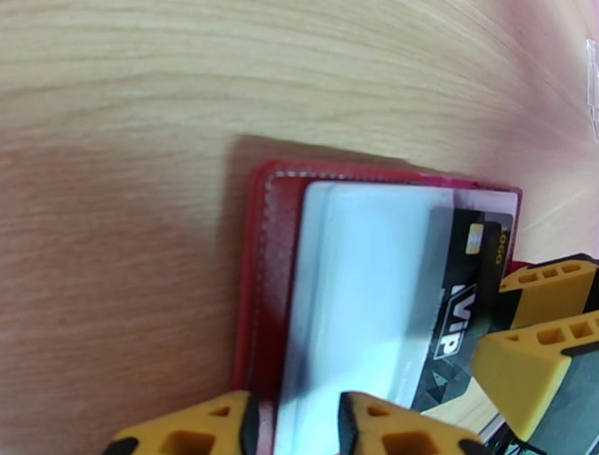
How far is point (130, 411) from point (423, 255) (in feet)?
0.308

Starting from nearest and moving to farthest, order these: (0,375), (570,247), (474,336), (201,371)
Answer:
(0,375)
(201,371)
(474,336)
(570,247)

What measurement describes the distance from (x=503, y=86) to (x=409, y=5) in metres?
0.078

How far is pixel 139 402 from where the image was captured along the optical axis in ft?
0.248

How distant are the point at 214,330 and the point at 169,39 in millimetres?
66

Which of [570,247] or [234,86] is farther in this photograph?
[570,247]

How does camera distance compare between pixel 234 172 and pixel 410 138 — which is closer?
pixel 234 172

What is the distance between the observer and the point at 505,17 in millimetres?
142

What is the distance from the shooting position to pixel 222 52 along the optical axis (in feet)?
0.234

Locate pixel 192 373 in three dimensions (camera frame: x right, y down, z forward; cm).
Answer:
(-2.6, 3.6, 8.3)

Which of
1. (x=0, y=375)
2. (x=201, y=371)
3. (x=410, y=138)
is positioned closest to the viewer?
(x=0, y=375)

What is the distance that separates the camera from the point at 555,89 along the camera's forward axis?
204 mm

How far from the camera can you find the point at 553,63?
0.198 metres

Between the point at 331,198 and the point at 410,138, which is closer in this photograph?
the point at 331,198

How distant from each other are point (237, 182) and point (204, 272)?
2.1 cm

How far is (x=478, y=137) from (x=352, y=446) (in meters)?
0.126

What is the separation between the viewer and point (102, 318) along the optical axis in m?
0.068

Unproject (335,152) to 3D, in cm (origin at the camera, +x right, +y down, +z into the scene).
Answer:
(0.9, -1.9, 9.5)

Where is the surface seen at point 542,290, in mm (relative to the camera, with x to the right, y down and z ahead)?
(106, 28, 133)

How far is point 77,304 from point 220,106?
5.1cm

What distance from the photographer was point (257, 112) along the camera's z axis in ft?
0.261

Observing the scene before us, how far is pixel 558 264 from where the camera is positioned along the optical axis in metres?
0.142

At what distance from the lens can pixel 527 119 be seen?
0.171m
